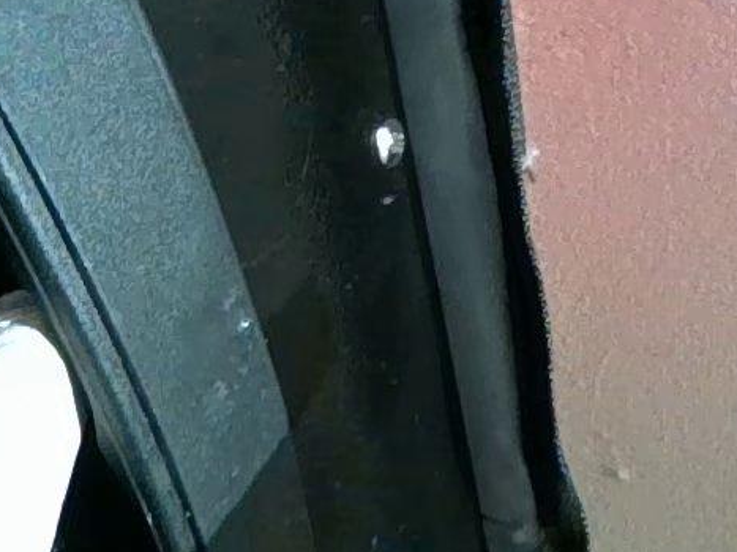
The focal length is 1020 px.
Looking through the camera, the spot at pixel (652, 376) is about 399 millimetres away.
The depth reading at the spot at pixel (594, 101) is 377 millimetres.
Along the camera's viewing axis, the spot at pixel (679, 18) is 349 millimetres out.
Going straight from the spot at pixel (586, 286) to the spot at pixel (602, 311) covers 12 millimetres.
